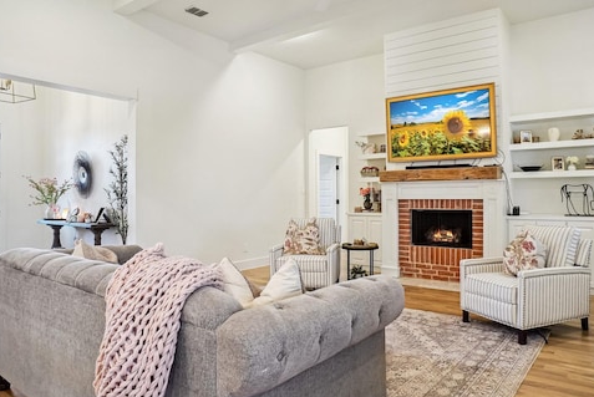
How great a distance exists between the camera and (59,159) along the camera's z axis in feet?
25.6

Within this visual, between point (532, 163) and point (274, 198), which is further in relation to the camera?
point (274, 198)

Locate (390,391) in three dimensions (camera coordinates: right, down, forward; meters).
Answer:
(0.56, 1.15, 2.45)

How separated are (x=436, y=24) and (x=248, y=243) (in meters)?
4.22

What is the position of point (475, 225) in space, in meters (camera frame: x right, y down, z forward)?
(2.28, 0.35, 5.15)

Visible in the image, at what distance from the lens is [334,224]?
5160 millimetres

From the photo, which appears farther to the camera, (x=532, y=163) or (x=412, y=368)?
(x=532, y=163)

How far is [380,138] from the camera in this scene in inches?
270

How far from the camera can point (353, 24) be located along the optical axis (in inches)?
215

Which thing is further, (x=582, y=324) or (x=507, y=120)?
(x=507, y=120)

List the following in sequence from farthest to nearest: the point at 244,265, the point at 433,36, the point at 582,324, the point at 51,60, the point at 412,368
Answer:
the point at 244,265, the point at 433,36, the point at 51,60, the point at 582,324, the point at 412,368

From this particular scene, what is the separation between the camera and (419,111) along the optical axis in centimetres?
559

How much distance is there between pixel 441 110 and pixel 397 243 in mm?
1925

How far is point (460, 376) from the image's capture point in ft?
8.61

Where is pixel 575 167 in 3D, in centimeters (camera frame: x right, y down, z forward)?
(343, -38, 484)

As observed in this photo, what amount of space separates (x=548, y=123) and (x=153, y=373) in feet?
18.1

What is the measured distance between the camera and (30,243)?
804cm

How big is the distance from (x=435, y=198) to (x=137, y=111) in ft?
13.1

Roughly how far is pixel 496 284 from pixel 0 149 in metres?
8.17

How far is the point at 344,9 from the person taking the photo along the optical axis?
4.91 m

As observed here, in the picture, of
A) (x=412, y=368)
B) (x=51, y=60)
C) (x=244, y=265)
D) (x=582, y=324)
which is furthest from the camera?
(x=244, y=265)

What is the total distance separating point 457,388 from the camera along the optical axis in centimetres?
246

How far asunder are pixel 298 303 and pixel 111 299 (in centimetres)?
71
